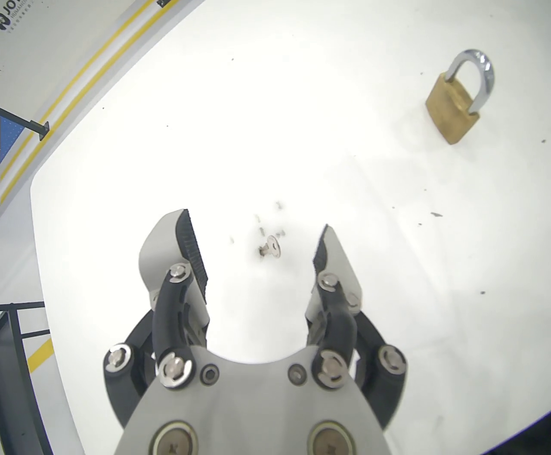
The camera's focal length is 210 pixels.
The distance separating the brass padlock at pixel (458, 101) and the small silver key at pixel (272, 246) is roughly 7 in.
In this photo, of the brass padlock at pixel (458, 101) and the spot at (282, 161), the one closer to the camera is the brass padlock at pixel (458, 101).
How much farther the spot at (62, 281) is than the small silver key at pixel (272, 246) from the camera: 4 in.
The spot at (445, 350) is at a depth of 5 in.
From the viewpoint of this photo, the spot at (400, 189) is 7 in away.
